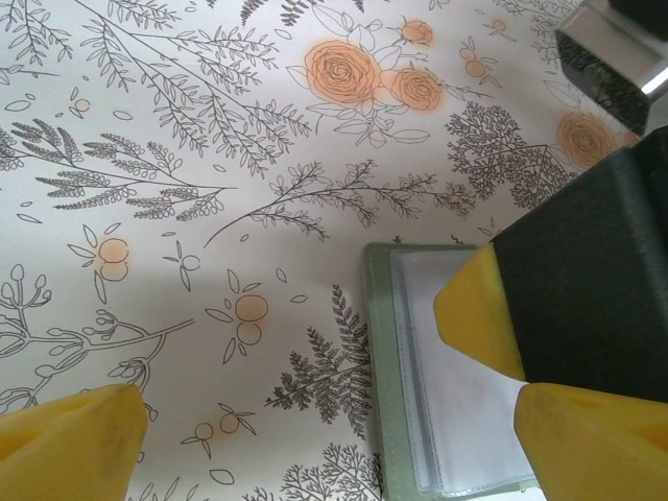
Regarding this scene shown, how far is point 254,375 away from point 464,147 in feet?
0.501

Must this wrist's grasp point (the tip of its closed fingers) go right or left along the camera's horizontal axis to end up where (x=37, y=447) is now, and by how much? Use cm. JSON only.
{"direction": "left", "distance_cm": 4.5}

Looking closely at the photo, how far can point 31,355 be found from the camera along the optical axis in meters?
0.141

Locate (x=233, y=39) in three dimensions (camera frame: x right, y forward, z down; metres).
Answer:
(-0.052, 0.200, -0.105)

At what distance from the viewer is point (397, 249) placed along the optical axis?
183 mm

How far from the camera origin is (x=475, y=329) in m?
0.112

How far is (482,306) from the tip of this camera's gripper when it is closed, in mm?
44

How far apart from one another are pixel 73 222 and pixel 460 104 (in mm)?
194

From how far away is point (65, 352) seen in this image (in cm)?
14.4

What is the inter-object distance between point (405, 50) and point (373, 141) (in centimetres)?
6.4

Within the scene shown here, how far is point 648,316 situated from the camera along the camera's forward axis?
3.21 inches

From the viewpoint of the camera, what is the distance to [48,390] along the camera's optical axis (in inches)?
5.49

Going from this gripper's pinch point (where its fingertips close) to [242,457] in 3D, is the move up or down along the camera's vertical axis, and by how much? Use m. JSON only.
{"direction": "down", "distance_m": 0.041}

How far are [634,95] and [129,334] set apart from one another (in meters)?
0.192

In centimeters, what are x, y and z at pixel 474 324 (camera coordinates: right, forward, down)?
(3.8, 11.2, 2.0)

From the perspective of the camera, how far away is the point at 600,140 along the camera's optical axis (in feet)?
0.778

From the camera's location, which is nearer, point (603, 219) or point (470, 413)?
point (603, 219)

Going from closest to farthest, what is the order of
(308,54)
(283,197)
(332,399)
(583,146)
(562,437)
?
(562,437) → (332,399) → (283,197) → (308,54) → (583,146)

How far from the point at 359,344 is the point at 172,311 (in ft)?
0.248

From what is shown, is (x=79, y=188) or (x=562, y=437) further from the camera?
(x=79, y=188)

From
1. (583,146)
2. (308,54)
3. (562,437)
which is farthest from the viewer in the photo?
(583,146)

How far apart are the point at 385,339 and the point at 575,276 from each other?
3.51 inches

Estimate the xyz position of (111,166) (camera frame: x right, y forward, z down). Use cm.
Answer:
(-9.4, 16.8, -3.5)

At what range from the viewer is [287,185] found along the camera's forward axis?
0.601 feet

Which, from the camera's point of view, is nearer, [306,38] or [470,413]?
[470,413]

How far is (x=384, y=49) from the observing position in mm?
220

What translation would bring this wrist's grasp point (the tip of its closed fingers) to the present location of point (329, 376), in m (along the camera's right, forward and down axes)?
(-0.005, 0.069, 0.016)
